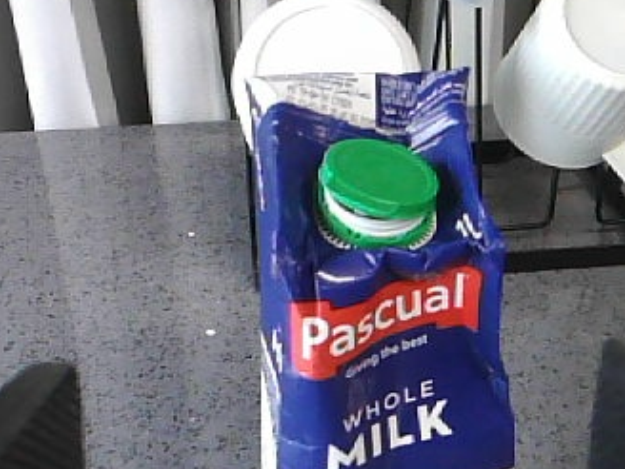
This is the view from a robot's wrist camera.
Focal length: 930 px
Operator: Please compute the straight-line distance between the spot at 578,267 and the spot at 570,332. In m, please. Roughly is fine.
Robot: roughly 0.06 m
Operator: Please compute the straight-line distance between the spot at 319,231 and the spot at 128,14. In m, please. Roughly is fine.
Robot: roughly 0.47 m
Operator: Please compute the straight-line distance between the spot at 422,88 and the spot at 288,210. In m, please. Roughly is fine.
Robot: roughly 0.06 m
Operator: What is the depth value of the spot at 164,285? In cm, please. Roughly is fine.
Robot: roughly 52 cm
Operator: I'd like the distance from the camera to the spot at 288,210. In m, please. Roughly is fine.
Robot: roughly 0.23 m
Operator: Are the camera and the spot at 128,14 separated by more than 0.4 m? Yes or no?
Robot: yes
